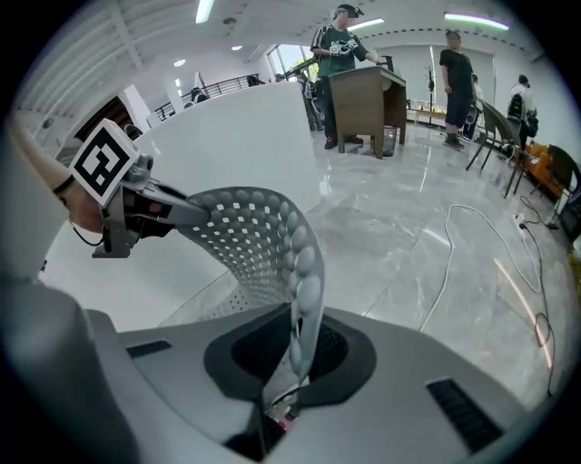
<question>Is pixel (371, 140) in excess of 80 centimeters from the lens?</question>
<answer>yes</answer>
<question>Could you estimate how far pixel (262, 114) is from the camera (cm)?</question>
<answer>35.5 centimeters</answer>
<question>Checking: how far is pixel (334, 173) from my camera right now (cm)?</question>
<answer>94.7 centimeters</answer>
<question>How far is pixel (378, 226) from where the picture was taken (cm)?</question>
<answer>53.2 centimeters</answer>
